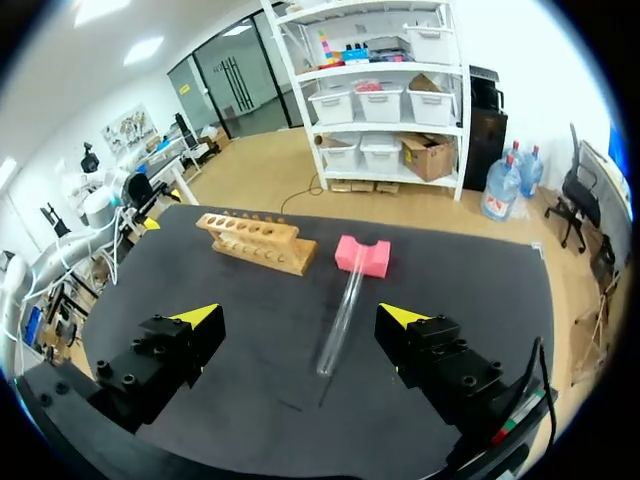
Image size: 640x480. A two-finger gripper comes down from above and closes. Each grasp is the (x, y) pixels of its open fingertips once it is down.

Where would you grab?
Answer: [[335, 263], [388, 274]]

